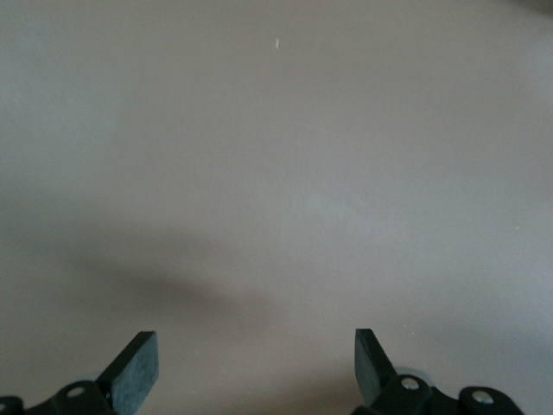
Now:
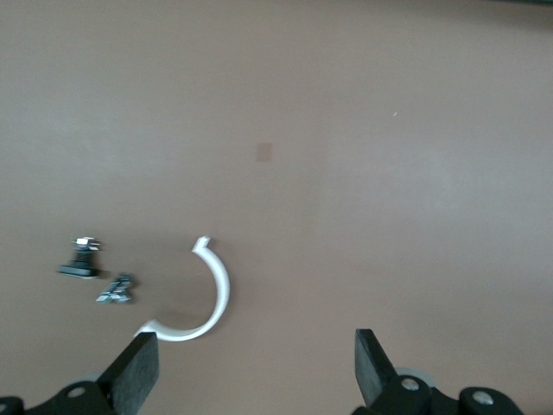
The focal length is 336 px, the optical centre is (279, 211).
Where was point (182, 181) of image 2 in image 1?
out of view
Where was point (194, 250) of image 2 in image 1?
out of view
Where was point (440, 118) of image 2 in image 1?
[341, 70]
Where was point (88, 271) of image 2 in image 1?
out of view
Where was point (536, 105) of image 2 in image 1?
[470, 93]
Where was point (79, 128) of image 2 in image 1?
out of view
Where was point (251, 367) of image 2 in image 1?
out of view
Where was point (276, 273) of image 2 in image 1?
[3, 264]
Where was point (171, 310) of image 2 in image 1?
out of view
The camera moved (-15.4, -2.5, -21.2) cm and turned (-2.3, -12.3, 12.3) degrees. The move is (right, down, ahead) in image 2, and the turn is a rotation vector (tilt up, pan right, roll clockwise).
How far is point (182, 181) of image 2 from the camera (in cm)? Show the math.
Same point in image 1: out of view, so can't triangulate
Estimated depth ≈ 54.7 cm
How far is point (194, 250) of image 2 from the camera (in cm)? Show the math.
Same point in image 1: out of view, so can't triangulate
Estimated depth ≈ 53.9 cm
